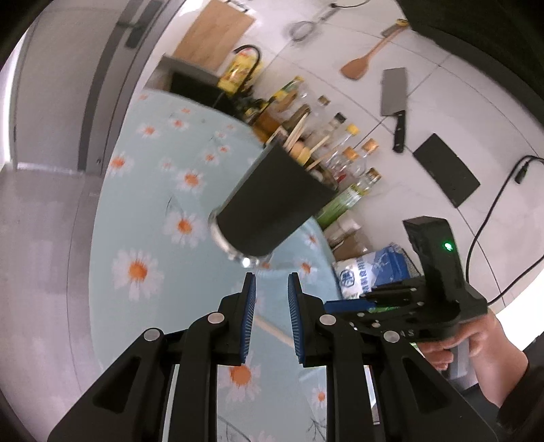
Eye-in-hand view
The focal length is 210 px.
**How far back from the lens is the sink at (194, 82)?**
0.778 meters

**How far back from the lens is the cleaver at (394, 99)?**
0.427 meters

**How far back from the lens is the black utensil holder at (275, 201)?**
0.240 meters

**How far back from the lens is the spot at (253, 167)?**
0.254 meters

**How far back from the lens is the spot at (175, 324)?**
0.185 meters

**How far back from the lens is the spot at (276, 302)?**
0.294 meters

